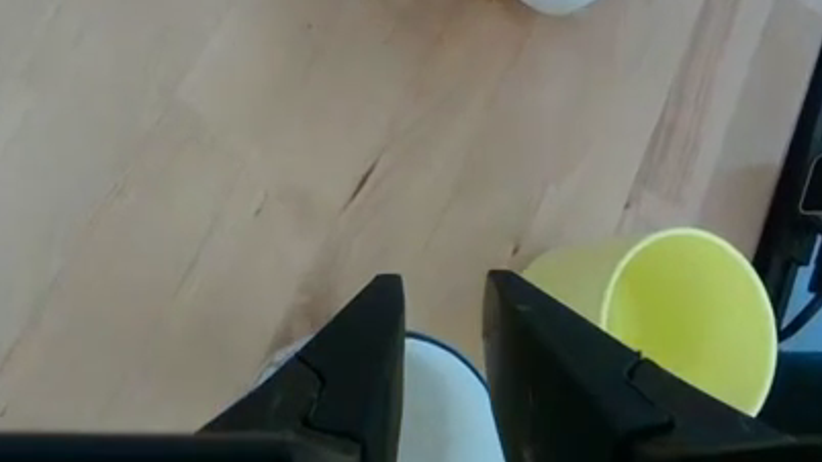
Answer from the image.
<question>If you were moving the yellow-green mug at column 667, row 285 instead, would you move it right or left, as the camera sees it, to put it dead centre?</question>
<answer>Left.</answer>
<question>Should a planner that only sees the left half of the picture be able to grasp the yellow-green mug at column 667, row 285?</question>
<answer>No.</answer>
